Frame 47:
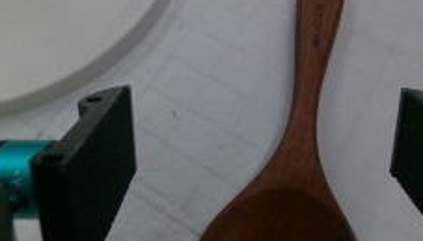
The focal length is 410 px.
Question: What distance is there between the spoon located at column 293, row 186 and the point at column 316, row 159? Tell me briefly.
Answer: Around 1.5 centimeters, point to point.

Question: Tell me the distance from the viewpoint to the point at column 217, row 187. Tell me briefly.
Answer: It's 17.8 centimeters away.

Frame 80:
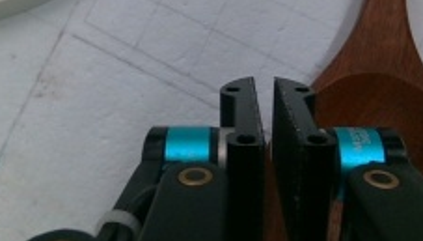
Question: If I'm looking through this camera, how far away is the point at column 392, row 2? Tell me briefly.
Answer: It's 13.5 centimeters away.

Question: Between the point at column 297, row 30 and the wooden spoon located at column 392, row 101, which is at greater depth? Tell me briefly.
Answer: The point at column 297, row 30, it's more distant.

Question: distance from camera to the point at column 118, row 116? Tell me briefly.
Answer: Somewhere near 15.4 centimeters.

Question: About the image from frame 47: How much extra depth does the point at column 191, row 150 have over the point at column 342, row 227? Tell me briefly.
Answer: The point at column 191, row 150 sits 2.7 centimeters further back.

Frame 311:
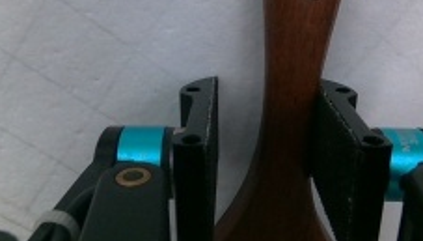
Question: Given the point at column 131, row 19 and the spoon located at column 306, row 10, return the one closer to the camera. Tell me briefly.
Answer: The spoon located at column 306, row 10, I think.

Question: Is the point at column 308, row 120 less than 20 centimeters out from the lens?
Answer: Yep

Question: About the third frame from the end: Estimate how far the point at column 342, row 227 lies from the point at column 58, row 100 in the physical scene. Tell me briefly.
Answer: Estimated: 14.1 centimeters.

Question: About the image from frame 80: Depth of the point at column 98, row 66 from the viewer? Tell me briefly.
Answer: It's roughly 15.6 centimeters from the lens.

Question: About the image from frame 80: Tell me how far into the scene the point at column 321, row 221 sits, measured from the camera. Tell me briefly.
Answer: About 7.9 centimeters from the camera.

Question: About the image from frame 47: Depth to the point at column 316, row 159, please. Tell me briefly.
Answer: 17.0 centimeters, roughly.

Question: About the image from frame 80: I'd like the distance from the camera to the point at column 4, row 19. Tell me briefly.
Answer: Looks like 16.2 centimeters.

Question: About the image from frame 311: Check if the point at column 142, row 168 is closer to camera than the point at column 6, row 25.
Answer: Yep

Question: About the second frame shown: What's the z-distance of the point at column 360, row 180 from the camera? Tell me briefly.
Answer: About 6.9 centimeters from the camera.

